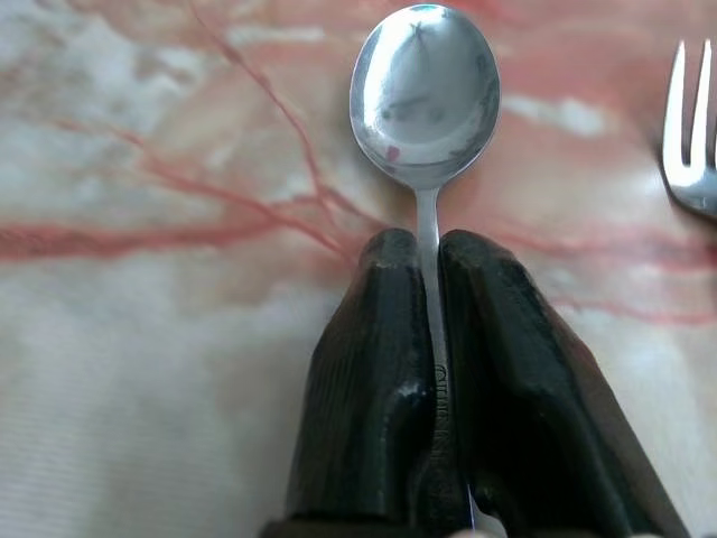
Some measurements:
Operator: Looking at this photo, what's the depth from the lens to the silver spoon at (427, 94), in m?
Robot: about 0.120 metres
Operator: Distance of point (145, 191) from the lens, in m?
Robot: about 0.128 metres
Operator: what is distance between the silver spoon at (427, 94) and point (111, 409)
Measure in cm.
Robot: about 10.9 centimetres
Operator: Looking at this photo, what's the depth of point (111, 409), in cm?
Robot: about 9.8 centimetres
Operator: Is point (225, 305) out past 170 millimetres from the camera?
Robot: nope
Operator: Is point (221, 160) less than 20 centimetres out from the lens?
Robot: yep
